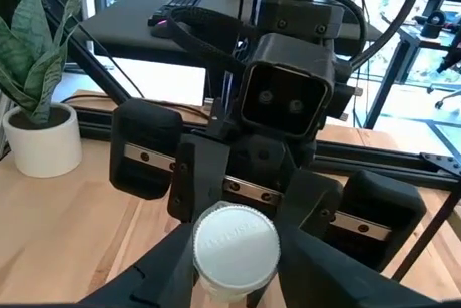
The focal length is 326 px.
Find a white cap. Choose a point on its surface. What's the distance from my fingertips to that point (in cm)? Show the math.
Where the fingertips would meet: pixel (239, 235), depth ≈ 10.9 cm
White cap: pixel (236, 248), depth ≈ 9.6 cm
Forward = object depth - fingertip depth = 9.6 - 10.9 = -1.3 cm
Right of the fingertips ≈ -0.2 cm
Down from the fingertips ≈ 0.2 cm
Straight-line distance = sqrt(forward^2 + right^2 + down^2) = sqrt((-1.3)^2 + (-0.2)^2 + 0.2^2) = 1.3 cm
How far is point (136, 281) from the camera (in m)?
0.066
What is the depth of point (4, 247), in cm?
36.1
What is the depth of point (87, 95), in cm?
65.8
